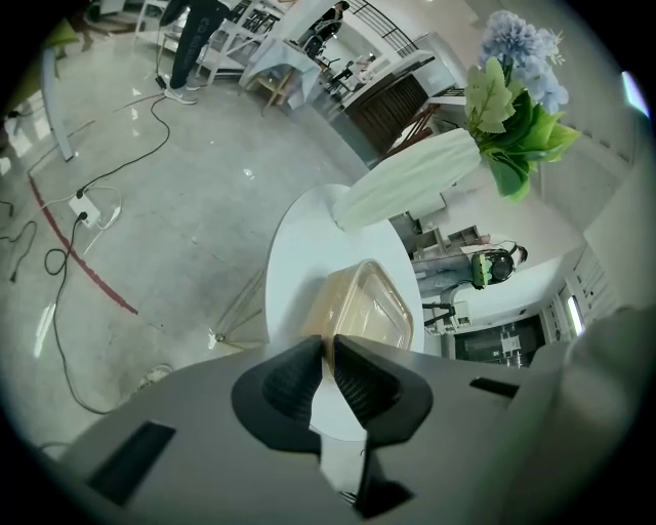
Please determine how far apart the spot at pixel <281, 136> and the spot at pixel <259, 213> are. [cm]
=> about 109.1 centimeters
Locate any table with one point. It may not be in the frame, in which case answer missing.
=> <297, 255>
